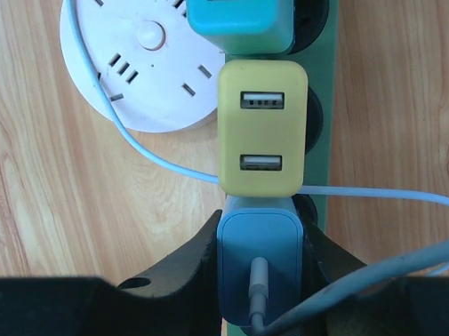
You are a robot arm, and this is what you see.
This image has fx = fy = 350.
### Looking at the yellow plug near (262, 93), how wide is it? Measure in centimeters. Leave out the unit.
2.5

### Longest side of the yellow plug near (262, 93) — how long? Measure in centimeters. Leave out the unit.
3.8

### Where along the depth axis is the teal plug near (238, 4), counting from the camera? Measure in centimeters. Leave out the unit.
8.8

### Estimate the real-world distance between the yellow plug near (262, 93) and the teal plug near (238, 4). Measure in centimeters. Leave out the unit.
2.3

